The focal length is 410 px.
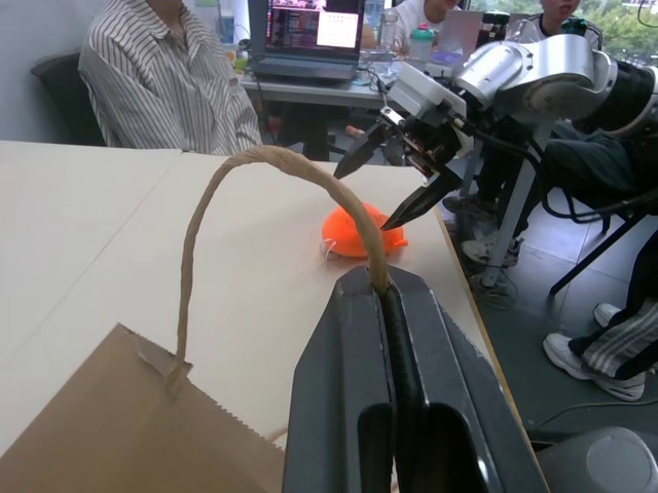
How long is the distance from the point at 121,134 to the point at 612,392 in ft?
4.924

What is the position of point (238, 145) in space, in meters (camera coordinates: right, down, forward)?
(-0.244, -0.280, 1.103)

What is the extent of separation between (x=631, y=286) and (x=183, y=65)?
1295 mm

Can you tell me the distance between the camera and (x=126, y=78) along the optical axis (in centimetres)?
86.8

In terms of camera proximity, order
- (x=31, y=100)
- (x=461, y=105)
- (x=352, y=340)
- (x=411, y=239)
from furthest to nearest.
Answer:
(x=31, y=100)
(x=411, y=239)
(x=461, y=105)
(x=352, y=340)

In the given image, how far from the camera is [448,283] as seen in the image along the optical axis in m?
0.446

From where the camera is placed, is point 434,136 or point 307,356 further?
point 434,136

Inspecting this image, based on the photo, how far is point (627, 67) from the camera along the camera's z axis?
360mm

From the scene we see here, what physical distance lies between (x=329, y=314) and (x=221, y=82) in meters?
1.086

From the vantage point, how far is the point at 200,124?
992mm

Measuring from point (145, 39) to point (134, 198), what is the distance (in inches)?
20.64

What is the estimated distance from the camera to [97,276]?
0.427 m

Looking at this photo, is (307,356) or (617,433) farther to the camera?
(617,433)

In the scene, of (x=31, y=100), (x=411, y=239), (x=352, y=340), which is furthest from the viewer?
(x=31, y=100)

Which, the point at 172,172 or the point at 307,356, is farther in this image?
the point at 172,172

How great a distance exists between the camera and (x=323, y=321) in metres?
0.075

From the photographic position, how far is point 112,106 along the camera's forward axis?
89.2 centimetres

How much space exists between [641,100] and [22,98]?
3.368 ft

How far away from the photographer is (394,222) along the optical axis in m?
0.393

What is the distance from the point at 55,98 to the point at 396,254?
0.852m

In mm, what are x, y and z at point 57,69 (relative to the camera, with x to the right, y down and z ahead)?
(-586, -388, 870)

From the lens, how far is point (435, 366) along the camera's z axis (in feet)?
0.208

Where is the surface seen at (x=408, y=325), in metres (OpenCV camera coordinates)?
(0.014, 0.013, 0.069)
